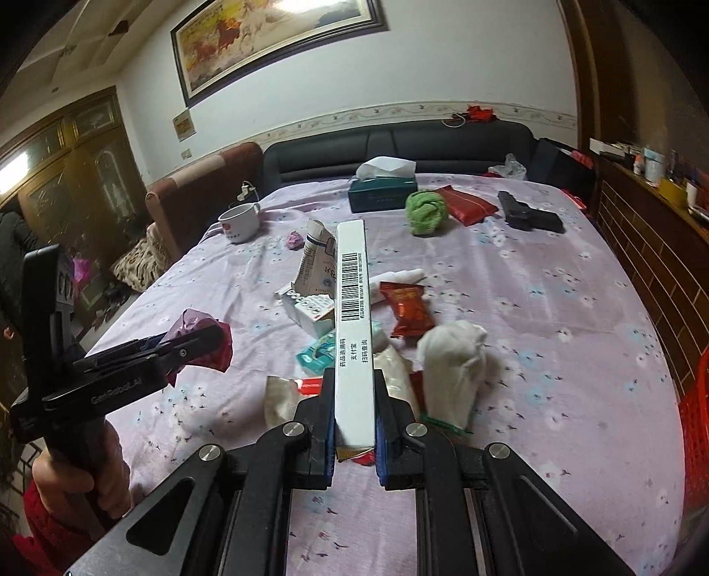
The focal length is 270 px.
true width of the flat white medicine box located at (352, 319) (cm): 1.4
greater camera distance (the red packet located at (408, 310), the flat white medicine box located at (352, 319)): red packet
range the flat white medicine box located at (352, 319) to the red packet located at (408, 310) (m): 0.159
